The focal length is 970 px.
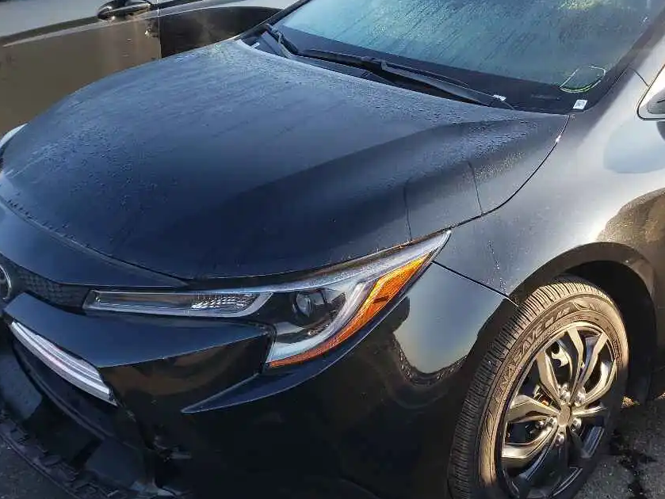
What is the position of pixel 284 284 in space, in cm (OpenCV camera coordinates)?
(-10, 8, 213)

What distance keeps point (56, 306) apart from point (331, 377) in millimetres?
678

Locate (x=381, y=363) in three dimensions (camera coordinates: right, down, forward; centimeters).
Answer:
(11, 25, 216)

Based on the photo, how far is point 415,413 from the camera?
2.22 meters

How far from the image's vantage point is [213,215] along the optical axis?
2283 millimetres

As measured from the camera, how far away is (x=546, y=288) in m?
2.39

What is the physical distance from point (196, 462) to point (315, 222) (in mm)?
599

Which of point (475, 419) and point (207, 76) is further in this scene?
point (207, 76)

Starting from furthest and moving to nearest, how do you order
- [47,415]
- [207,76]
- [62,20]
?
[62,20] → [207,76] → [47,415]

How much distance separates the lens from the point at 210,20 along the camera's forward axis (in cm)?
527

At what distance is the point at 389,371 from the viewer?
2165 mm

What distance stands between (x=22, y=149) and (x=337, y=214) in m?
1.14

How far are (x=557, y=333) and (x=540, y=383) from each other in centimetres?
15

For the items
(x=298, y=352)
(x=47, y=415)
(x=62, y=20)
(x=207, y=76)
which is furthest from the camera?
(x=62, y=20)

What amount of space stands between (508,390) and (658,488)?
2.59 feet

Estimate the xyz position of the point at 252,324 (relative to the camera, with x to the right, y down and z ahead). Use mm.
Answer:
(-170, 163, 2132)

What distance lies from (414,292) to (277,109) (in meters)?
0.80

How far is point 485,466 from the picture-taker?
2.41m

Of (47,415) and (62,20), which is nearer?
(47,415)

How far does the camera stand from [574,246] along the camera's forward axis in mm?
2384

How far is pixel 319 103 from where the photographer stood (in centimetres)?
273

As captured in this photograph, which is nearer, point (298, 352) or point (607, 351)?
point (298, 352)

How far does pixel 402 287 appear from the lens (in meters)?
2.18
